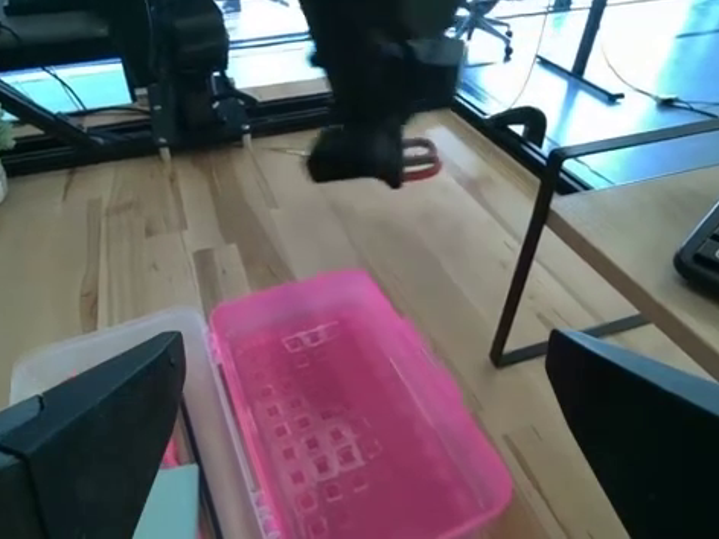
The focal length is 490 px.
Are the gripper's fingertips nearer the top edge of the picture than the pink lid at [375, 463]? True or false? true
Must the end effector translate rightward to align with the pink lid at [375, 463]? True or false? true
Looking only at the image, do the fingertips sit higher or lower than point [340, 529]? higher
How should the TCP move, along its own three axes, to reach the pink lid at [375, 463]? right: 2.3 centimetres, then down: 17.4 centimetres, then forward: 15.7 centimetres
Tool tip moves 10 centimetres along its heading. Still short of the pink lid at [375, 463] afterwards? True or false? true
